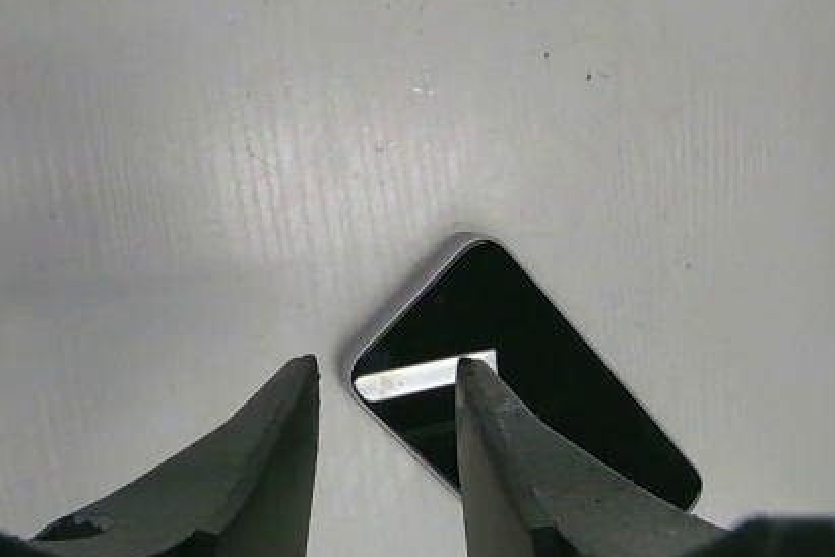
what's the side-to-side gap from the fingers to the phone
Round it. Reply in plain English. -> Something like 3 centimeters to the right.
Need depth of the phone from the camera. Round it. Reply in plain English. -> 26 centimeters, roughly.
